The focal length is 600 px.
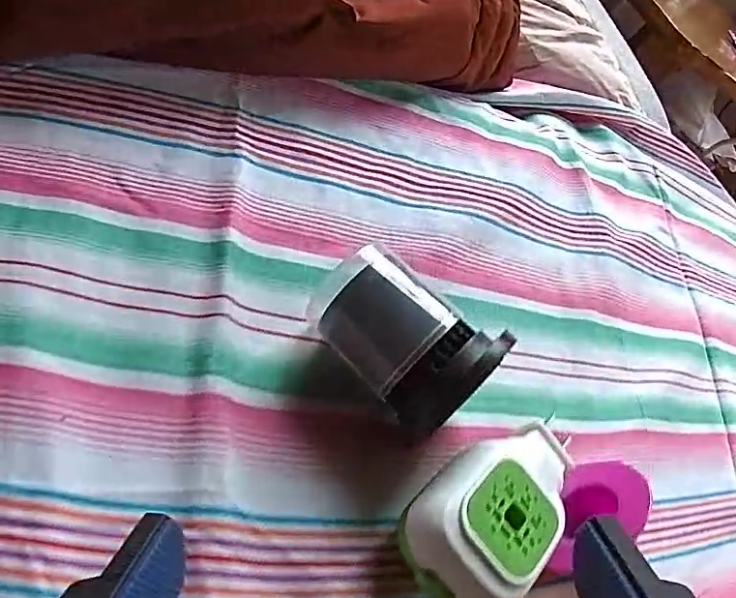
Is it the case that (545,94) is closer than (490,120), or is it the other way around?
(490,120)

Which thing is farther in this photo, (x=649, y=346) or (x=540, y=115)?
(x=540, y=115)

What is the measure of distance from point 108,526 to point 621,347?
0.908ft

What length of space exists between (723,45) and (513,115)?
0.72 m

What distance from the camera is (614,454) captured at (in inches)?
10.84

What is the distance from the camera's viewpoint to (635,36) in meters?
0.74

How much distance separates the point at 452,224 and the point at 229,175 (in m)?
0.11

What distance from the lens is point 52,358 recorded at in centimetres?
17.6

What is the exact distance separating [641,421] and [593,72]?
300 mm

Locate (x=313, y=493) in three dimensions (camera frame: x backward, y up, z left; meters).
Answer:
(-0.199, -0.067, 0.019)

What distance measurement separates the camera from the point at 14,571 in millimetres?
138

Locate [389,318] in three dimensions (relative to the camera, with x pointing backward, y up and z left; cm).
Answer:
(-20.3, -0.7, -0.7)

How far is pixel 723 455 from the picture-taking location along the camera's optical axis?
32.1 cm

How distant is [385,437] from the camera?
8.77 inches

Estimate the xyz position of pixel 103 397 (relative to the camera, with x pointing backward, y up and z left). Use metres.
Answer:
(-0.180, -0.031, 0.087)

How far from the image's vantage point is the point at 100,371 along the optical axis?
183 mm

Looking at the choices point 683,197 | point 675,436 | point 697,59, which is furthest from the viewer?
point 697,59

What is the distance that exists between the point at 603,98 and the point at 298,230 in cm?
32.9

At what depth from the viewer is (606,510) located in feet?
0.71

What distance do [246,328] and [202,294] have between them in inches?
0.81

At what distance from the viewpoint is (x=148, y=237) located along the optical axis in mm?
215

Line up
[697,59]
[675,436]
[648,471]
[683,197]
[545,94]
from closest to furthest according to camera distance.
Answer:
[648,471] → [675,436] → [545,94] → [683,197] → [697,59]

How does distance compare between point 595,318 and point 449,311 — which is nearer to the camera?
point 449,311
